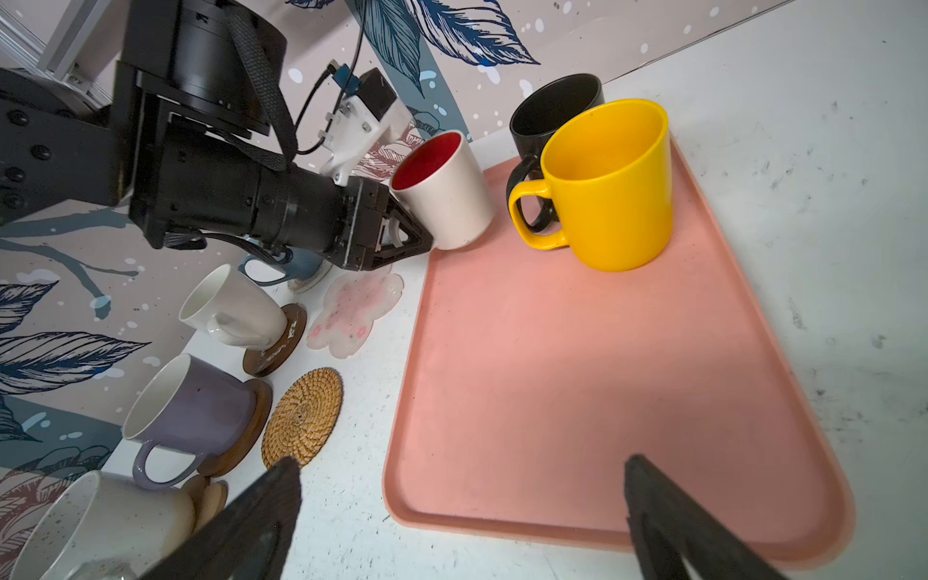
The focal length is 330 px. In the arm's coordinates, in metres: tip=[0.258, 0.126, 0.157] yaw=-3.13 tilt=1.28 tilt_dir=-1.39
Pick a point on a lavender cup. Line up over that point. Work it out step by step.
Lavender cup: at (191, 412)
Spot straight below the gripper: (576, 540)
Error right in the picture ≈ -0.350 m
Error up in the picture ≈ 0.116 m
Picture right, in the arm's axes = (cos(yaw), sin(yaw)) = (cos(-3.13), sin(-3.13)) = (-1.000, -0.012)
Picture up, in the arm's axes = (-sin(yaw), cos(yaw)) = (0.012, -1.000)
Move = error right * picture right + error up * picture up = -0.350 * (-1.000, -0.012) + 0.116 * (0.012, -1.000) = (0.351, -0.112) m
Goal = tip + move = (0.258, 0.126) + (0.351, -0.112) = (0.609, 0.014) m
Distance to move = sqrt(0.351^2 + (-0.112)^2) = 0.368 m
Lined up before moving (within 0.02 m)? 0.368 >= 0.02, so no
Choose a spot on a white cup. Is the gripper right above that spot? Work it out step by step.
White cup: at (227, 307)
Spot straight below the gripper: (576, 540)
Error right in the picture ≈ -0.342 m
Error up in the picture ≈ 0.227 m
Picture right, in the arm's axes = (cos(yaw), sin(yaw)) = (cos(-3.13), sin(-3.13)) = (-1.000, -0.012)
Picture up, in the arm's axes = (-sin(yaw), cos(yaw)) = (0.012, -1.000)
Move = error right * picture right + error up * picture up = -0.342 * (-1.000, -0.012) + 0.227 * (0.012, -1.000) = (0.345, -0.223) m
Goal = tip + move = (0.258, 0.126) + (0.345, -0.223) = (0.603, -0.097) m
Distance to move = sqrt(0.345^2 + (-0.223)^2) = 0.411 m
Lined up (within 0.02 m)? 0.411 >= 0.02, so no
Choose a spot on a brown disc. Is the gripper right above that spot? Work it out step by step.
Brown disc: at (301, 424)
Spot straight below the gripper: (576, 540)
Error right in the picture ≈ -0.268 m
Error up in the picture ≈ 0.113 m
Picture right, in the arm's axes = (cos(yaw), sin(yaw)) = (cos(-3.13), sin(-3.13)) = (-1.000, -0.012)
Picture up, in the arm's axes = (-sin(yaw), cos(yaw)) = (0.012, -1.000)
Move = error right * picture right + error up * picture up = -0.268 * (-1.000, -0.012) + 0.113 * (0.012, -1.000) = (0.269, -0.110) m
Goal = tip + move = (0.258, 0.126) + (0.269, -0.110) = (0.527, 0.016) m
Distance to move = sqrt(0.269^2 + (-0.110)^2) = 0.291 m
Lined up (within 0.02 m)? 0.291 >= 0.02, so no
